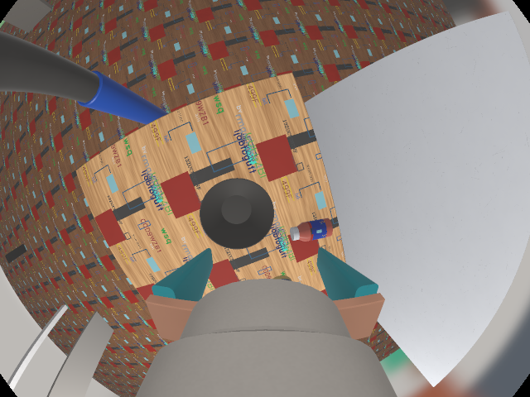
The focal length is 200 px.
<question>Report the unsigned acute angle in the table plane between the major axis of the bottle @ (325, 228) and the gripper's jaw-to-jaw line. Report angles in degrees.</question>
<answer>roughly 5°</answer>
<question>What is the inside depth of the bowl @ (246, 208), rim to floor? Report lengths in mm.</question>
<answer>roughly 40mm</answer>
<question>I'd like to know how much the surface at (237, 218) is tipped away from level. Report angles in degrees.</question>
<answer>roughly 0°</answer>
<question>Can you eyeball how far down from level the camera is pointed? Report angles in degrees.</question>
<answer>roughly 74°</answer>
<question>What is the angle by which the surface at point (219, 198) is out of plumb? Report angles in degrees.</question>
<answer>roughly 46°</answer>
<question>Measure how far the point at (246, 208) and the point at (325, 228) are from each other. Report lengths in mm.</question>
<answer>roughly 178mm</answer>
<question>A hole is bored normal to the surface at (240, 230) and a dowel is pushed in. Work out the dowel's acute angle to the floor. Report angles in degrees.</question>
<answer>roughly 46°</answer>
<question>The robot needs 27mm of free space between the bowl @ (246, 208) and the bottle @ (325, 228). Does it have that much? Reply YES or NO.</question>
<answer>YES</answer>
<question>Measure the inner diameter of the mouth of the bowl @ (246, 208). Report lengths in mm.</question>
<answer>roughly 143mm</answer>
